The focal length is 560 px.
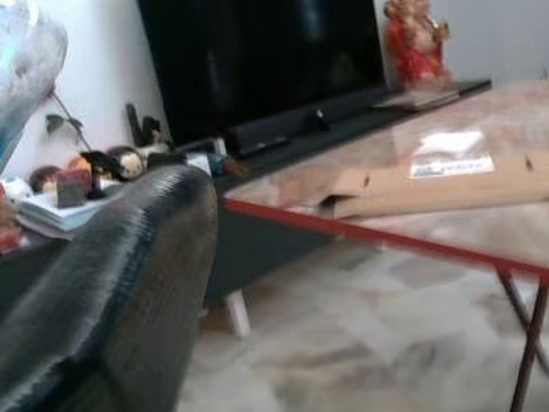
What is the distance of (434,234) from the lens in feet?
1.673

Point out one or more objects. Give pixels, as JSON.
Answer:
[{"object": "dark television", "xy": [253, 34]}]

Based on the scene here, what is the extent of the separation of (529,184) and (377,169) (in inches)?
9.34

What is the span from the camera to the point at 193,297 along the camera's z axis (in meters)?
0.086

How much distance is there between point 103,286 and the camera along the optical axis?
6.4cm

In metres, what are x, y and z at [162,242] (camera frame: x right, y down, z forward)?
(-0.015, 0.005, 0.074)

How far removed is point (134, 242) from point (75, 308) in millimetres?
11

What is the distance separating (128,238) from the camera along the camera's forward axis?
0.070m

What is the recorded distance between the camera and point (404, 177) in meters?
0.655

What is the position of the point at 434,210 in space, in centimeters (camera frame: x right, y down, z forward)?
(16.7, 0.4, 56.5)

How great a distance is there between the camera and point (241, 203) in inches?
29.53

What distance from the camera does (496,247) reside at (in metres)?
0.457

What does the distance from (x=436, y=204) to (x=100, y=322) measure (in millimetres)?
540

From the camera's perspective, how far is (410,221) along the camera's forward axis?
55.2cm
